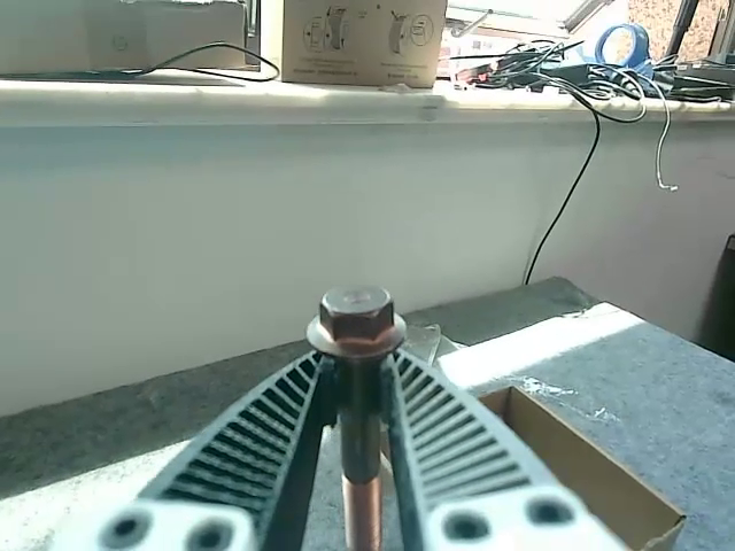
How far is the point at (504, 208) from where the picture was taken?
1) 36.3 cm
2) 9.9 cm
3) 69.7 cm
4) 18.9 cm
3
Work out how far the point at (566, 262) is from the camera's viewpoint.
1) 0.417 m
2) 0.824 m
2
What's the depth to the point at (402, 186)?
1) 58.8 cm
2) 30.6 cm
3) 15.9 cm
1
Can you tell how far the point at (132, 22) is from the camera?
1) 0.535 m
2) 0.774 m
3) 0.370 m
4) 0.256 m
3
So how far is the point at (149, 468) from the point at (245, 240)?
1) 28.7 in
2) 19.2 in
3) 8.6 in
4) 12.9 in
3
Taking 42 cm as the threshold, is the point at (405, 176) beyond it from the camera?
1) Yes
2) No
1
